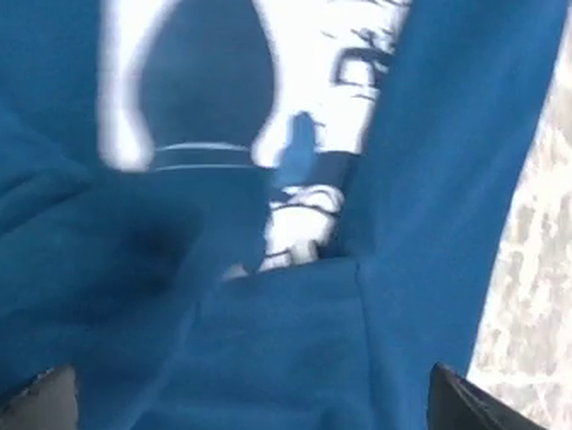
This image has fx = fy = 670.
[request] How far are the fingers' ends from the t-shirt near (202, 139)? Tell me briefly.
[reply] Looks like 13.1 cm.
